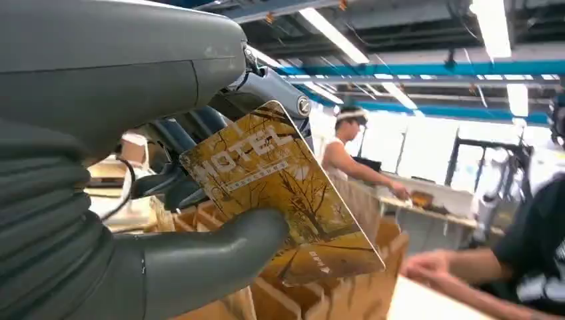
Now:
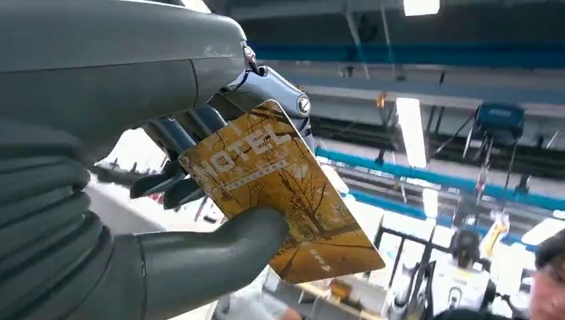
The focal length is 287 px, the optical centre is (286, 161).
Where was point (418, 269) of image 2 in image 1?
[510, 162]
